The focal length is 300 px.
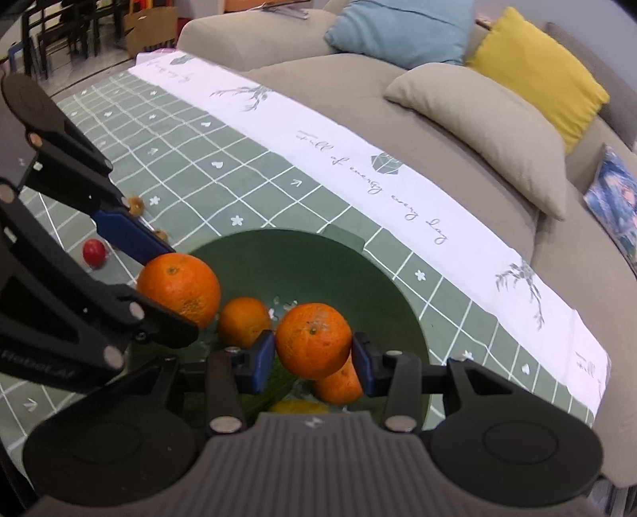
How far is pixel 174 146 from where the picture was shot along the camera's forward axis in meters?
0.36

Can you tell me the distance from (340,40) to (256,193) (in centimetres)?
75.1

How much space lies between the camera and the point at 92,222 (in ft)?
0.91

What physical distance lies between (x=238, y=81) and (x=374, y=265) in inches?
20.33

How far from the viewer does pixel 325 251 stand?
0.23m

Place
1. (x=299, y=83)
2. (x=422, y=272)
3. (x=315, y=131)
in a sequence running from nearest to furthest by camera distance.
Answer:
(x=422, y=272) → (x=315, y=131) → (x=299, y=83)

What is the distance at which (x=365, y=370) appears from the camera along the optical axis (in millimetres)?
109

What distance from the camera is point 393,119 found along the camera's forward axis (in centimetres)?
51.1

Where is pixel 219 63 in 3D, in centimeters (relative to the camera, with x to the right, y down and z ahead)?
(-23.4, -50.5, 58.1)

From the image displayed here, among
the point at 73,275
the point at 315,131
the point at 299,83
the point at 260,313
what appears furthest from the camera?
the point at 299,83

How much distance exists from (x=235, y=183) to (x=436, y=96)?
0.44 metres

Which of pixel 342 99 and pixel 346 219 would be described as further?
pixel 342 99

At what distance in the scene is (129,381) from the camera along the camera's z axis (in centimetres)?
6.8

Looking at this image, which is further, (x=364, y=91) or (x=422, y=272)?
(x=364, y=91)

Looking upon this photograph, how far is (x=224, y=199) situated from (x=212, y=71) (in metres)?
0.42

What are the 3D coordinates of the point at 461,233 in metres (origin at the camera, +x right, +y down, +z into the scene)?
(0.206, -0.049, 0.384)

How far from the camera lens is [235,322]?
0.22 metres

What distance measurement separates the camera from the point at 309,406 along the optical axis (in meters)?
0.19

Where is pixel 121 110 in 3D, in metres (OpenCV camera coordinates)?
(-0.353, -0.288, 0.402)

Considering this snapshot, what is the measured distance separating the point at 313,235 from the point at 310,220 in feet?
0.38

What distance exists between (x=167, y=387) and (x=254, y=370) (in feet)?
0.12

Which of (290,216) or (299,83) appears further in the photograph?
(299,83)

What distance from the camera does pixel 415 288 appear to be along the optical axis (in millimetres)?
315
